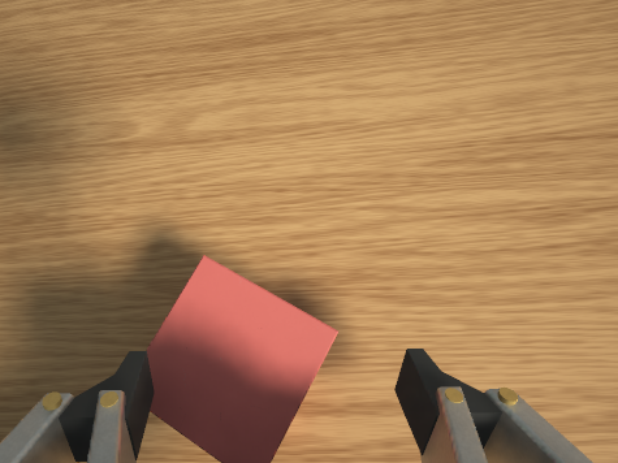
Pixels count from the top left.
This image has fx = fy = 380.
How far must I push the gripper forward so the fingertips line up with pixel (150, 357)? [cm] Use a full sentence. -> The axial distance from the jaws to pixel (150, 357) is 0.9 cm.
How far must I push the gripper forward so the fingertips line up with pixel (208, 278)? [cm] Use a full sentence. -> The axial distance from the jaws to pixel (208, 278) is 2.6 cm.
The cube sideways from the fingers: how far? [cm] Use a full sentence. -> In the left-right direction, the cube is displaced from the claw by 1.4 cm to the left.
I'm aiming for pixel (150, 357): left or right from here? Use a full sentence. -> Relative to the gripper, pixel (150, 357) is on the left.
